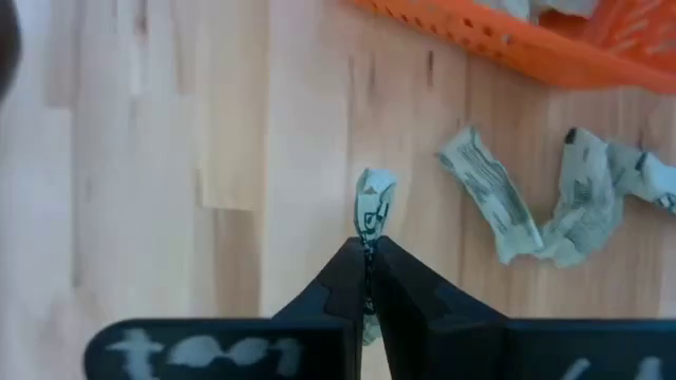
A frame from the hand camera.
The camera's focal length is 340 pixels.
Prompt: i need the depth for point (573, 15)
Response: 13.6 cm

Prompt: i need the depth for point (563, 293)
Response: 14.4 cm

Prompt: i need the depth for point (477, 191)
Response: 14.1 cm

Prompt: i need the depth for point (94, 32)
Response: 20.4 cm

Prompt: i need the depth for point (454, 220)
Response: 15.5 cm

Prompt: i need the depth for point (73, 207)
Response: 21.2 cm

